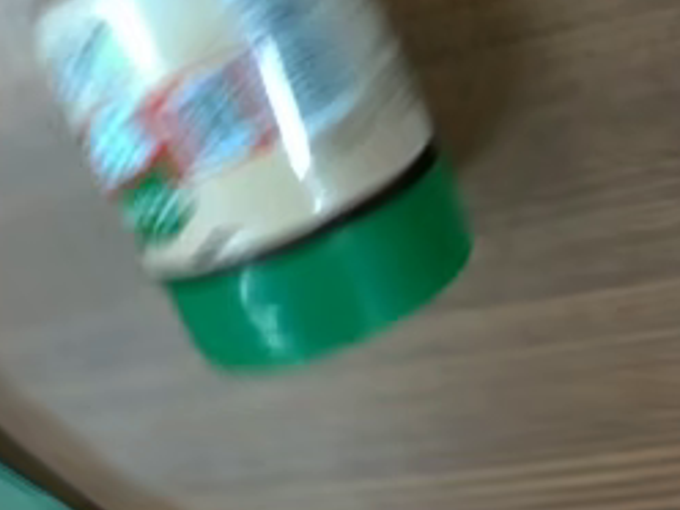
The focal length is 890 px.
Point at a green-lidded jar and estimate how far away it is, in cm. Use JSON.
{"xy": [220, 53], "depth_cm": 15.5}
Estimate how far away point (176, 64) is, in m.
0.16
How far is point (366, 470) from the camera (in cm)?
25.4
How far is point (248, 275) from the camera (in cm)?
16.4
